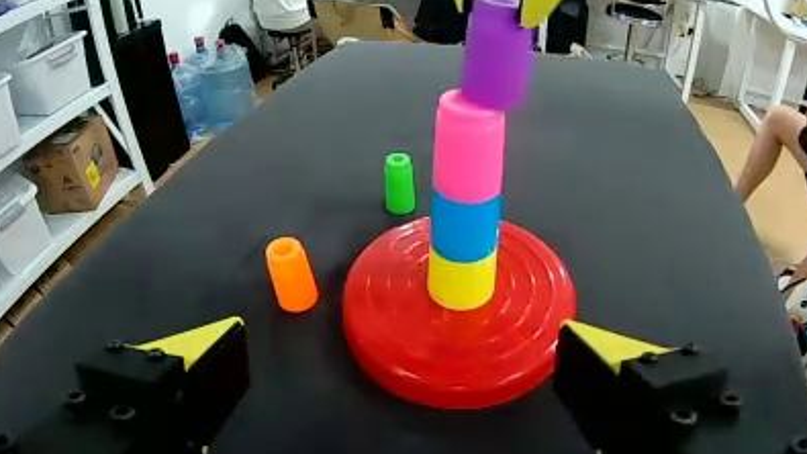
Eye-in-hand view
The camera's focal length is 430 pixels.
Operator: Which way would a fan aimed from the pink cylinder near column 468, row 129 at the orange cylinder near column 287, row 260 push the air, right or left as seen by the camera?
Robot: left
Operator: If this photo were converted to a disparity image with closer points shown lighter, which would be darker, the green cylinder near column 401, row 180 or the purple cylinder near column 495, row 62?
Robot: the green cylinder
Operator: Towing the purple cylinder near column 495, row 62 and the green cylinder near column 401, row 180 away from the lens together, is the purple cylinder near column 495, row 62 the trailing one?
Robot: yes
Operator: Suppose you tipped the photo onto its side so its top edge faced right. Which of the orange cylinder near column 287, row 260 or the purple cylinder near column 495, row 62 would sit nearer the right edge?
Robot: the purple cylinder
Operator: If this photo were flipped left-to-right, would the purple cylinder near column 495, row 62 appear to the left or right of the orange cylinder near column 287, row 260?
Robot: left
